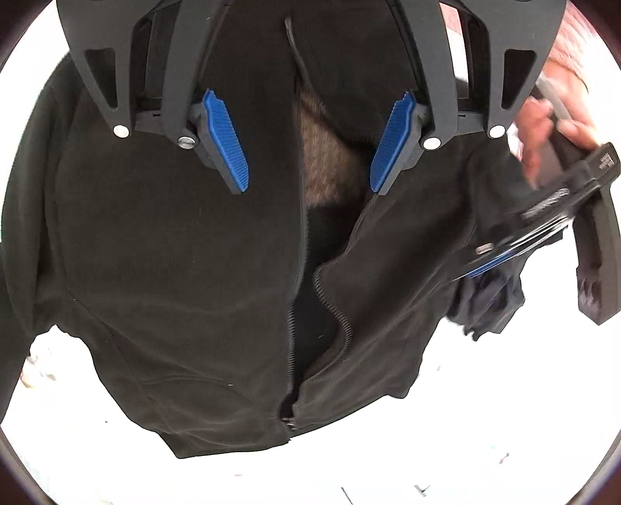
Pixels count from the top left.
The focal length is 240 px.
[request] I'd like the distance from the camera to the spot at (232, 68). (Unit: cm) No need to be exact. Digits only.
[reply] 13
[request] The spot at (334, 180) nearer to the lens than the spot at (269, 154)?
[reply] No.
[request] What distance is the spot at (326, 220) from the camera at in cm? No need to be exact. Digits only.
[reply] 21
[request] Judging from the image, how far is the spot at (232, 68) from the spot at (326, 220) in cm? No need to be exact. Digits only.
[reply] 15
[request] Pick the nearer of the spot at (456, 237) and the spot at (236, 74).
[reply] spot at (236, 74)
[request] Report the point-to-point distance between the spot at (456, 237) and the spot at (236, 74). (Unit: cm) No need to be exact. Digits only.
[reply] 27
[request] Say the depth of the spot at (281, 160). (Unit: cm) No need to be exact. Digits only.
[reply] 17
